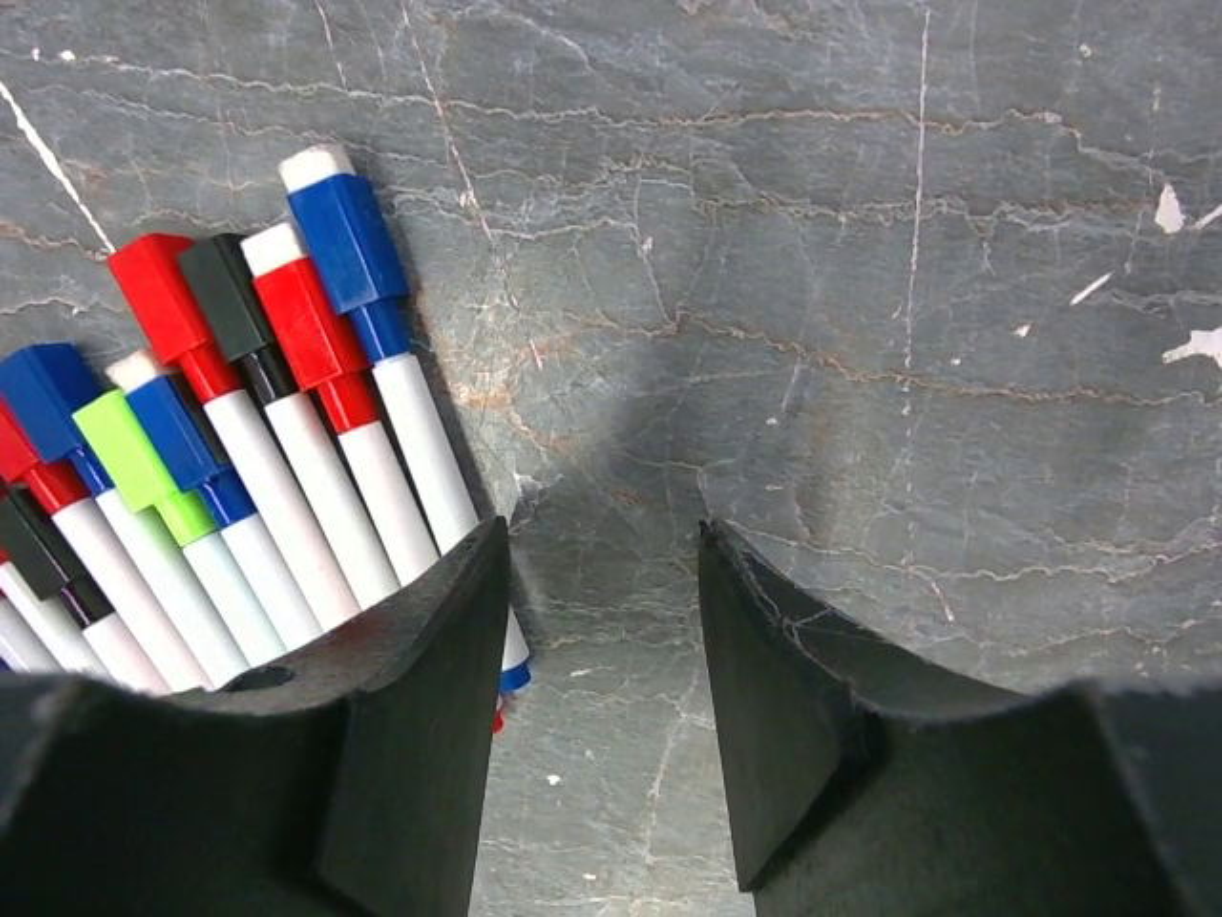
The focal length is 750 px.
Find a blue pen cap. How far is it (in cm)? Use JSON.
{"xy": [48, 381], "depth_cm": 15.4}
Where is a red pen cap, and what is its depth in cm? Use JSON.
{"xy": [146, 272], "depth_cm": 14.5}
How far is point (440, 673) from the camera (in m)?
0.085
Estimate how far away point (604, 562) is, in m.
0.157
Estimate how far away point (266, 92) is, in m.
0.147
